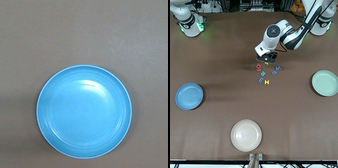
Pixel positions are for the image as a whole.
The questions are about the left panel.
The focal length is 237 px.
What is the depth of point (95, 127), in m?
0.513
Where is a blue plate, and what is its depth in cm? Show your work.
Location: (84, 110)
Edges: (36, 111), (132, 111)
Size in pixels = 132 - 36 = 96 px
Real size: about 20.0 cm
Depth = focal length * real size / size in pixels = 237 * 20.0 / 96 = 49.4 cm
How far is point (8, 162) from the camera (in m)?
0.540
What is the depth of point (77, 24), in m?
0.482
